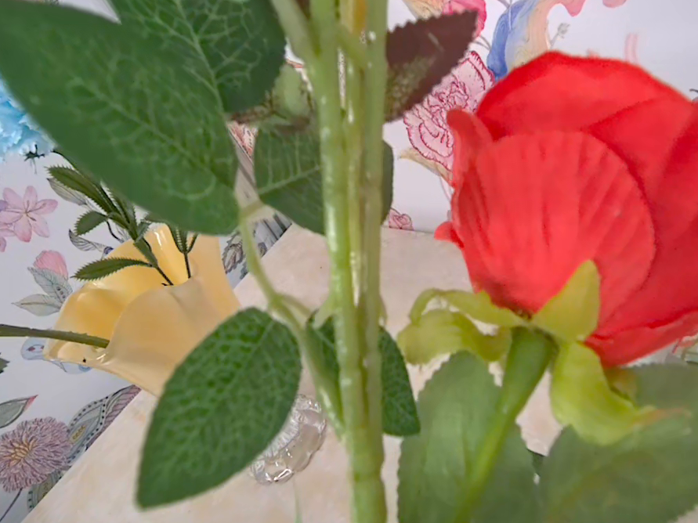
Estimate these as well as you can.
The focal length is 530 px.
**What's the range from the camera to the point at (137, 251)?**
~36 centimeters

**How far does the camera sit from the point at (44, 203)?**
~72 centimeters

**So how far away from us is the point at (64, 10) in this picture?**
~8 centimeters

